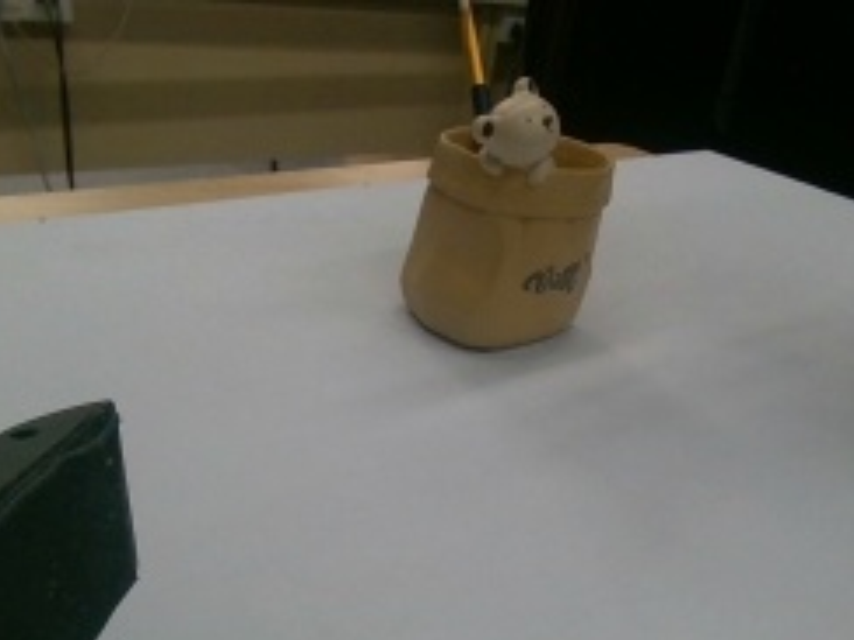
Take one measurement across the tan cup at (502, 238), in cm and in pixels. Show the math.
Real size ≈ 7.6 cm
Endpoints: (416, 217), (589, 261)
Size in pixels = √((589 − 416)² + (261 − 217)²) = 179 px
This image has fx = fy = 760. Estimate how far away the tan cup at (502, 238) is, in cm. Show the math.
Distance from the camera = focal length × real size ÷ size in pixels = 760 × 7.6 ÷ 179 = 32.3 cm
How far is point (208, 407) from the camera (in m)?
0.264
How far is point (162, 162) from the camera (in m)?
1.591
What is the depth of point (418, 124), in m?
1.931
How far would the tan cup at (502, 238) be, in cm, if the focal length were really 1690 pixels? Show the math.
Distance from the camera = focal length × real size ÷ size in pixels = 1690 × 7.6 ÷ 179 = 71.8 cm
